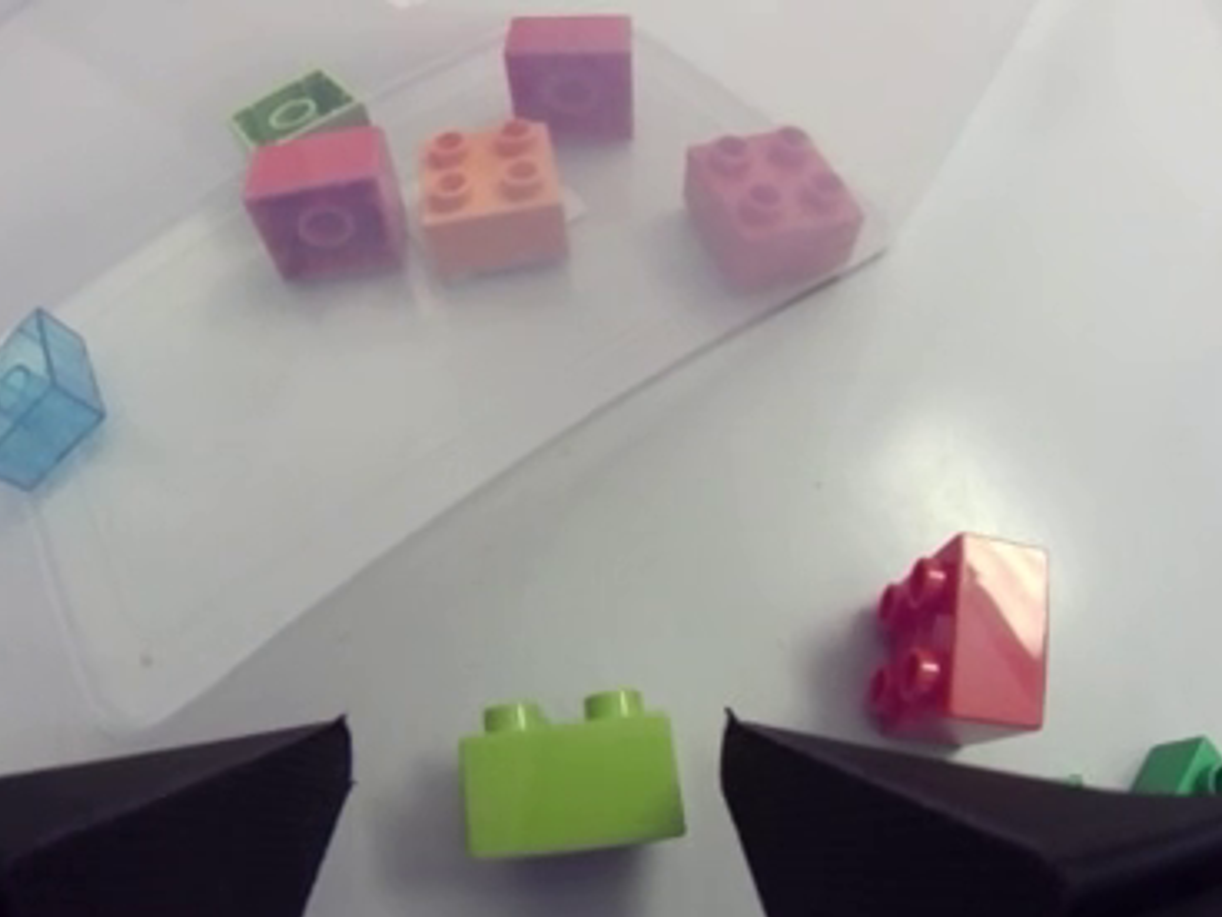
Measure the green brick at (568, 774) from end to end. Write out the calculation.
Real size ≈ 3.1 cm
Edge pixels: (462, 788), (673, 762)
Apparent size = √((673 − 462)² + (788 − 762)²) = 213 px
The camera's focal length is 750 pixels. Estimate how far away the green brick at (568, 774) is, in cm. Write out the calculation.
Distance from the camera = focal length × real size ÷ apparent size = 750 × 3.1 ÷ 213 = 10.9 cm
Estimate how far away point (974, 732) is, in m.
0.109
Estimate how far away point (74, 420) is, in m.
0.158
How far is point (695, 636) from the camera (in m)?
0.141
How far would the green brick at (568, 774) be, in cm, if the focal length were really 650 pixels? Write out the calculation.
Distance from the camera = focal length × real size ÷ apparent size = 650 × 3.1 ÷ 213 = 9.5 cm
